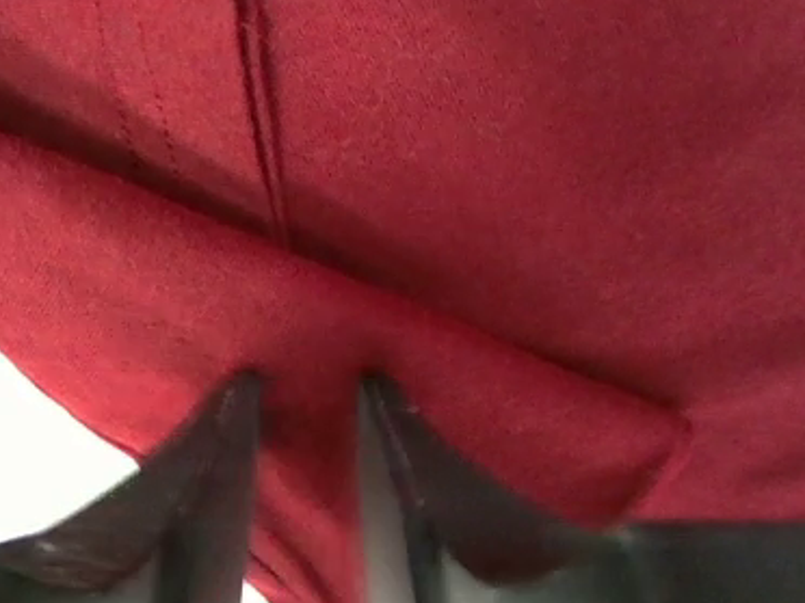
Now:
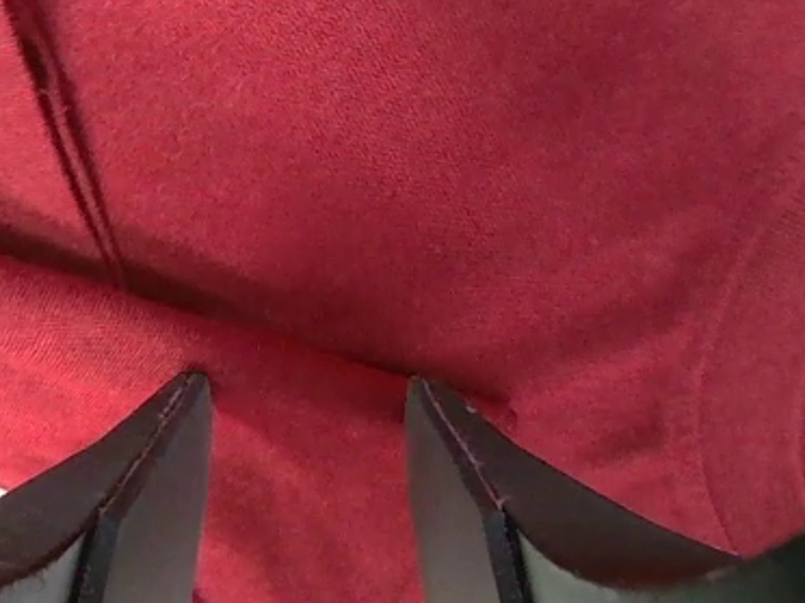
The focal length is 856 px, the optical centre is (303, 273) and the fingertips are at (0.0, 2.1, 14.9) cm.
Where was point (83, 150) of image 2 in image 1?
[271, 95]
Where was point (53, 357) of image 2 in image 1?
[218, 317]
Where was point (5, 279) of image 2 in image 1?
[179, 230]
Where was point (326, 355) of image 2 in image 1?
[498, 341]
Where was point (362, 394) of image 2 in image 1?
[532, 386]
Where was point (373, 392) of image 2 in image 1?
[543, 385]
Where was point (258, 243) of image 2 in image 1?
[443, 215]
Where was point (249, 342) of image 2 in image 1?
[427, 322]
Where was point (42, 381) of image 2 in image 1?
[197, 341]
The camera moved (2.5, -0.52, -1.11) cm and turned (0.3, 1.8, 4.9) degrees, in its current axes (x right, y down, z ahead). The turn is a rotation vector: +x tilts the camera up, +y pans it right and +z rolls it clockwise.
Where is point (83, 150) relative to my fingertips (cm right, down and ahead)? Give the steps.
Match in image 1: (271, 95)
Lens distortion: small
Without the rotation = (271, 95) rotated by (-0.3, -1.8, -4.9) degrees = (229, 104)
Disparity in x = 229 - 83 = 146 px
Pixels from centre = 229 - 303 = -74 px
Depth = (focal length · move right - pixels from centre · move ahead) / disparity = (856 · 2.5 - (-74) · (-1.11)) / 146 = (2140 - 82.14) / 146 = 2057.86 / 146 = 14.1 cm
Right of the camera = (x - centre x) · depth / focal length = (83 - 303) · 14.1 / 856 = -3.6 cm
Down from the camera = (y - centre y) · depth / focal length = (150 - 273) · 14.1 / 856 = -2.0 cm
Offset = (right, down, depth) - fingertips = (-3.6, -2.0, 14.1) - (0.0, 2.1, 14.9) = (-3.6, -4.1, -0.8) cm
Between the fingers? no
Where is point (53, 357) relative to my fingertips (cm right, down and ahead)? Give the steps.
Match in image 1: (218, 317)
Lens distortion: small
Without the rotation = (218, 317) rotated by (-0.3, -1.8, -4.9) degrees = (195, 330)
Disparity in x = 195 - 53 = 142 px
Pixels from centre = 195 - 303 = -108 px
Depth = (focal length · move right - pixels from centre · move ahead) / disparity = (856 · 2.5 - (-108) · (-1.11)) / 142 = (2140 - 119.88) / 142 = 2020.12 / 142 = 14.2 cm
Right of the camera = (x - centre x) · depth / focal length = (53 - 303) · 14.2 / 856 = -4.1 cm
Down from the camera = (y - centre y) · depth / focal length = (357 - 273) · 14.2 / 856 = 1.4 cm
Offset = (right, down, depth) - fingertips = (-4.1, 1.4, 14.2) - (0.0, 2.1, 14.9) = (-4.1, -0.7, -0.7) cm
Between the fingers? maybe
